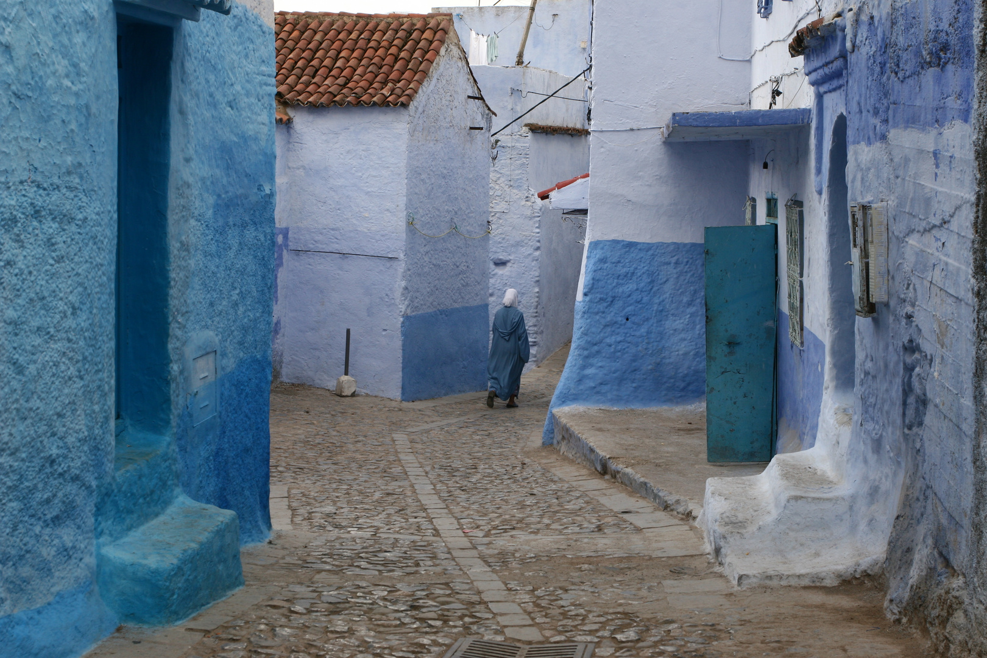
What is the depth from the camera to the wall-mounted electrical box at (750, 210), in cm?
1059.4
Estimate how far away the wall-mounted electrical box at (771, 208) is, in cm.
946.1
